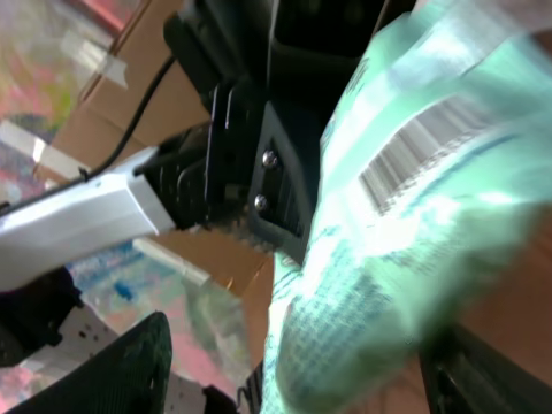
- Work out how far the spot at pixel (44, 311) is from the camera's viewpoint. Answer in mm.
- The spot at pixel (44, 311) sits about 361 mm away.
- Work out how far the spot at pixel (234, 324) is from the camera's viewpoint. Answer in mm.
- The spot at pixel (234, 324) sits about 1189 mm away.
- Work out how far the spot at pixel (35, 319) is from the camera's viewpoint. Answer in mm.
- The spot at pixel (35, 319) sits about 346 mm away.
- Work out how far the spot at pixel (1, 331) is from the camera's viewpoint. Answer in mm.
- The spot at pixel (1, 331) sits about 318 mm away.
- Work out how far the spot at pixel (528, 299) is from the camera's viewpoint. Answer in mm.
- The spot at pixel (528, 299) sits about 364 mm away.
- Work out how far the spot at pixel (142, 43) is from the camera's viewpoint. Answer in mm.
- The spot at pixel (142, 43) sits about 894 mm away.
